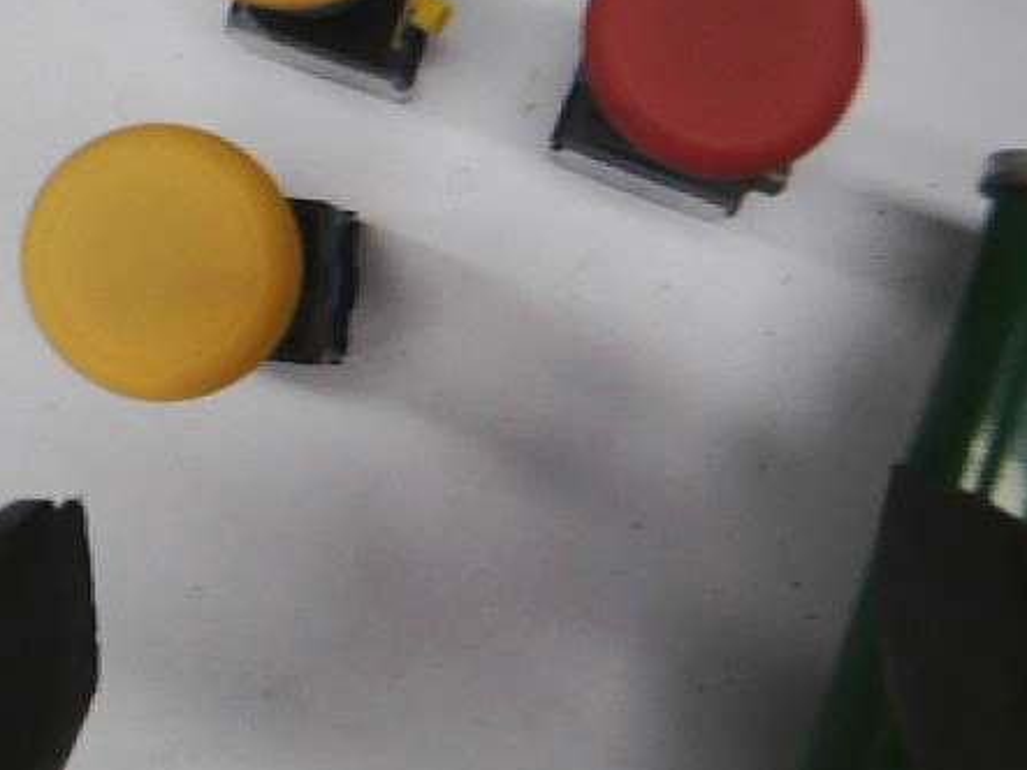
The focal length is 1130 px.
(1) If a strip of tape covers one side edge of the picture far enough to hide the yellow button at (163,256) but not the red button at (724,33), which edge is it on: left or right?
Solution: Left.
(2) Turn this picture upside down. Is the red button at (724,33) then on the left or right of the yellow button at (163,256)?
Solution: Left.
